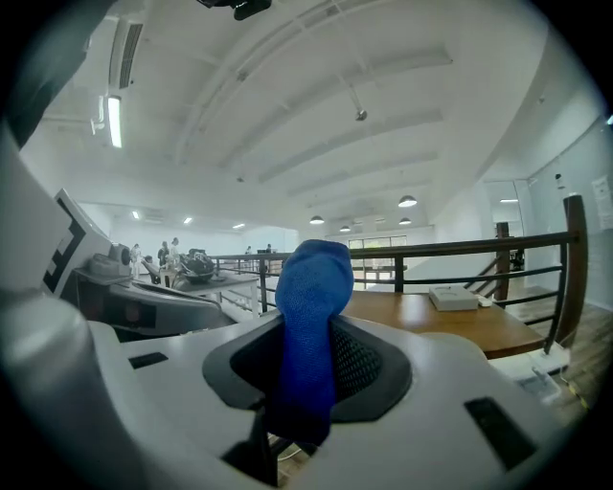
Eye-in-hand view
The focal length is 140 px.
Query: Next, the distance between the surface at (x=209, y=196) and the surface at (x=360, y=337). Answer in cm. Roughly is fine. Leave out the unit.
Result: 446
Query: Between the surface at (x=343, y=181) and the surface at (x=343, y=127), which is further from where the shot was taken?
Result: surface at (x=343, y=181)
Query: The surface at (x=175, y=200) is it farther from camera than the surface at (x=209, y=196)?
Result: No
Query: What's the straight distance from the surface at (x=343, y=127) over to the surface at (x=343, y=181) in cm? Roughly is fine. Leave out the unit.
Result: 180
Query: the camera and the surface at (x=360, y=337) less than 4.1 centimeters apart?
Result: No
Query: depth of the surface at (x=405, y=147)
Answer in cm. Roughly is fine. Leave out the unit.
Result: 271
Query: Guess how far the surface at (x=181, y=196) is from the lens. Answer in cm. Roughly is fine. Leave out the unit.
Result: 286
